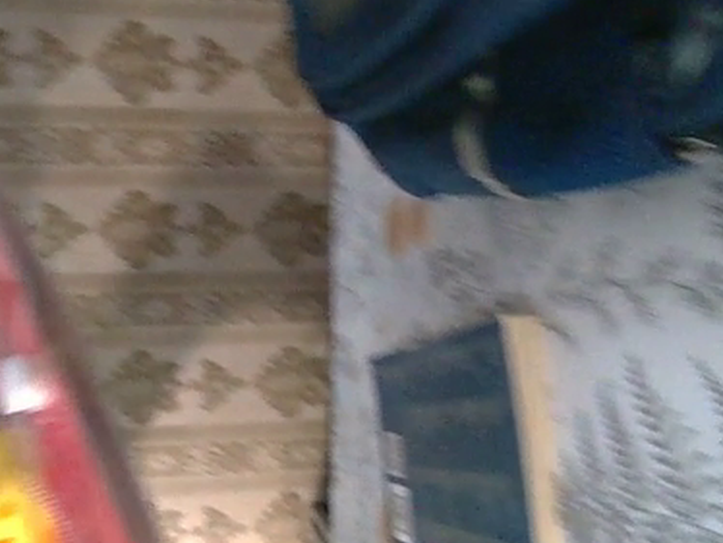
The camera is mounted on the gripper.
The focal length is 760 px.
What's the range from the camera to the surface at (205, 458)? A rough figure will do.
27 inches.
please estimate depth for the surface at (343, 85)
A rough figure will do.
13 inches.
The packet near (72, 540) — depth? A rough figure will do.
6 inches.
From where the camera is, is the surface at (205, 132) the more distant one compared to the surface at (675, 286)? (yes/no)
Yes.
